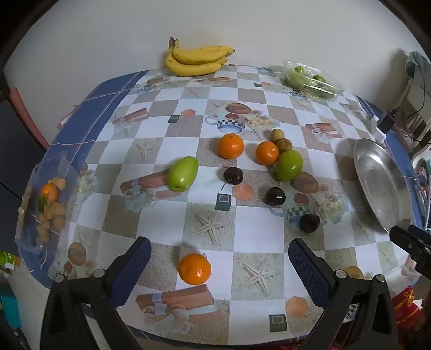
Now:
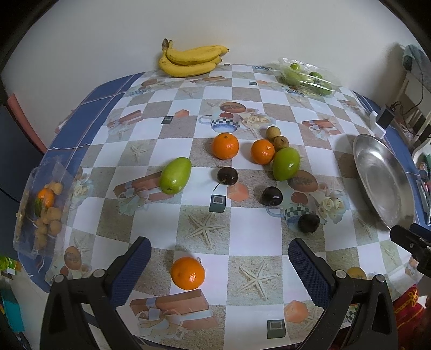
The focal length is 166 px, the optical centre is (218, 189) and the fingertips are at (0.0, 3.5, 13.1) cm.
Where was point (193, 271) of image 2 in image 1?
[200, 266]
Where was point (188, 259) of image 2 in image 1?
[194, 255]
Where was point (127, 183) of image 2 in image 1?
[133, 180]
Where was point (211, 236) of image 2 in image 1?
[216, 234]
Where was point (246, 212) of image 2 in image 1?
[250, 210]
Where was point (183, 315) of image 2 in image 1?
[188, 310]
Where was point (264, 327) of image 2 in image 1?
[266, 321]
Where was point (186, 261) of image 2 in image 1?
[192, 257]
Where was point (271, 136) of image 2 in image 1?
[275, 138]
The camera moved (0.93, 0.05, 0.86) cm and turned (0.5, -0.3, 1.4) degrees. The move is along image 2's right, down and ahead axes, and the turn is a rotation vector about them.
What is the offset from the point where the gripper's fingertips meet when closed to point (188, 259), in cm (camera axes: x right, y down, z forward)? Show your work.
In image 1: (194, 255)
Lens distortion: small
Corrected for the turn = (194, 255) rotated by (-0.5, 0.3, -1.4) degrees = (196, 257)
Shift in x = 196 - 188 = 8 px, too small to triangulate
Depth by eye ≈ 16.1 cm
Right of the camera ≈ -3.2 cm
Down from the camera ≈ 7.4 cm
Offset = (right, down, depth) - fingertips = (-3.2, 7.4, 16.1) - (0.0, 3.5, 13.1) = (-3.2, 3.9, 3.0) cm
Between the fingers? no
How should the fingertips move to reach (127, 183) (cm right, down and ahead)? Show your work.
In image 1: (133, 180)
Lens distortion: too large to triangulate
Depth by eye ≈ 23.7 cm
Right of the camera ≈ -14.7 cm
Down from the camera ≈ -1.0 cm
Offset = (right, down, depth) - fingertips = (-14.7, -1.0, 23.7) - (0.0, 3.5, 13.1) = (-14.7, -4.5, 10.6) cm
Between the fingers? no
